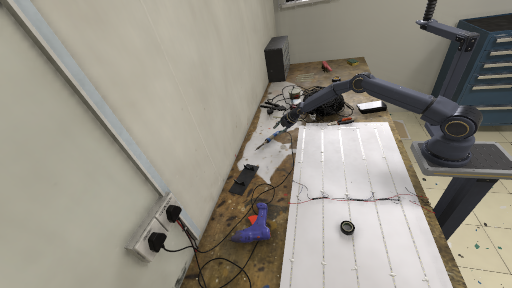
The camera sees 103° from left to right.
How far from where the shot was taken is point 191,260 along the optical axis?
0.795 m

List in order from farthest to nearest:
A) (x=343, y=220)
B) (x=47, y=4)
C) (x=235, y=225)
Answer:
(x=235, y=225), (x=343, y=220), (x=47, y=4)

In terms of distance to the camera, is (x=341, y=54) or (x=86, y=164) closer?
(x=86, y=164)

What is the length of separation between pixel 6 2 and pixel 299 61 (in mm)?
2417

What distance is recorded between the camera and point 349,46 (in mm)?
2207

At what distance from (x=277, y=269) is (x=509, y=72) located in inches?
93.64

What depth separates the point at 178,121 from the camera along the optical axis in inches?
28.03

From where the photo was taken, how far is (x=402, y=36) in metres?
2.044

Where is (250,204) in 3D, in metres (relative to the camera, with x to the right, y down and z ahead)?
(-0.025, 0.278, 0.945)

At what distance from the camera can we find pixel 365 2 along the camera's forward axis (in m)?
1.941

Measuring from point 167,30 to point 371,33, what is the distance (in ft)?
7.138

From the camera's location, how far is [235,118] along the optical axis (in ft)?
3.927

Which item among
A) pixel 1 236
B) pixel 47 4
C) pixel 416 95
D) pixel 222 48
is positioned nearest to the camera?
pixel 1 236

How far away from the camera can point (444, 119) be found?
645 mm

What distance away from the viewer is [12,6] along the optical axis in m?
0.314

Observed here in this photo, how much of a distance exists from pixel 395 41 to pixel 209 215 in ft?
7.912

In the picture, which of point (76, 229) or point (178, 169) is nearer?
point (76, 229)

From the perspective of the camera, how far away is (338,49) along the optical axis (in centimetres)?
225.0

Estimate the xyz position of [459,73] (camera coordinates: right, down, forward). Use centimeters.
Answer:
(72.9, -25.3, 73.8)

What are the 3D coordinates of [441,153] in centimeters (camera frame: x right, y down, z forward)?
(61.7, 3.2, 68.5)

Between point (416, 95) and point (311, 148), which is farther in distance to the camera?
point (311, 148)

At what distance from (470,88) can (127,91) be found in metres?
2.540

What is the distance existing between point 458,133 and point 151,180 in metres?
0.921
